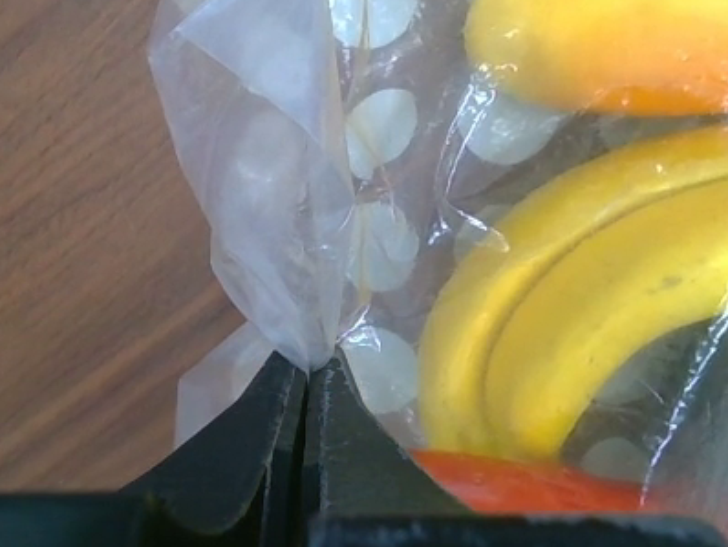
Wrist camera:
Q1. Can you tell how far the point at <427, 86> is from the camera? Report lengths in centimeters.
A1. 19.4 cm

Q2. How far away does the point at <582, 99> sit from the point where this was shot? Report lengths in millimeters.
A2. 182 mm

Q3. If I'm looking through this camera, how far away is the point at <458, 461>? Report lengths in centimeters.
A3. 17.5 cm

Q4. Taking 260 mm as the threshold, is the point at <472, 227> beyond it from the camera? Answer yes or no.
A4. No

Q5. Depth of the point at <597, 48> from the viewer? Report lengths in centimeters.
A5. 17.7 cm

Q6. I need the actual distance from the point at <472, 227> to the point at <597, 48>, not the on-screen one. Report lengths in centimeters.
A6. 5.5 cm

